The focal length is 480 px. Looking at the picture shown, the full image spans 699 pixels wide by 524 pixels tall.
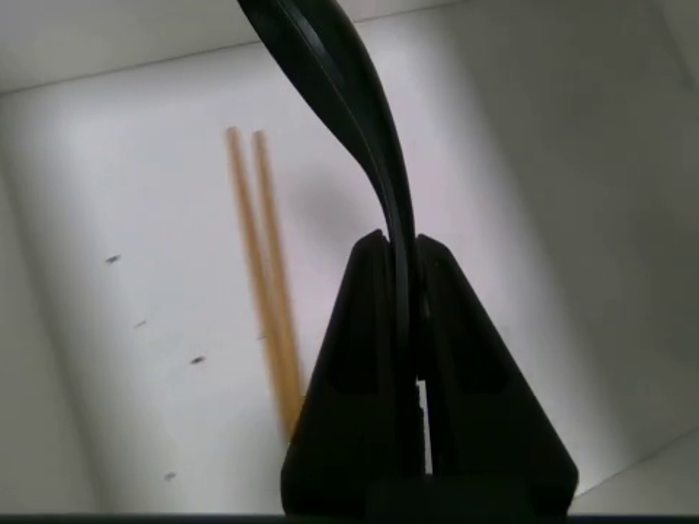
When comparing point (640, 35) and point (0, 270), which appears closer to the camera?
point (0, 270)

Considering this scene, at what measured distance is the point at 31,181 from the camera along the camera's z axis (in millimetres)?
229

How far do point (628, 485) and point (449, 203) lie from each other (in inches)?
6.68

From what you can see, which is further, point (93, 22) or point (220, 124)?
point (220, 124)

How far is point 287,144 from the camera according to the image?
0.828 feet

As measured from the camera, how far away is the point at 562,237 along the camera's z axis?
26.5 cm

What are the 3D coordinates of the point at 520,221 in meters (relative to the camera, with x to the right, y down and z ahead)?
(0.096, -0.022, 0.263)

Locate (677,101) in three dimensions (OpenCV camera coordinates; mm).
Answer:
(205, -101, 288)

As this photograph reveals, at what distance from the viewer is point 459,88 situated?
275 mm

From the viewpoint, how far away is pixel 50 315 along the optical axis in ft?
0.714

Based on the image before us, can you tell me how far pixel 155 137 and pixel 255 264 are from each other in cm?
8.2

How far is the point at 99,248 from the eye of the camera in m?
0.228

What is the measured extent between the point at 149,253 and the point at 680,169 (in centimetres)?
30.6

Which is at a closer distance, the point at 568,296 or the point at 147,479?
the point at 147,479

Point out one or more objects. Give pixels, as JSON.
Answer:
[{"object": "spoon", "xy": [340, 101]}]

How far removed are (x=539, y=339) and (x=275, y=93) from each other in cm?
19.3

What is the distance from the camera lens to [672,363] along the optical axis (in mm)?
257

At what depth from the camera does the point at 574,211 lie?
0.269 metres
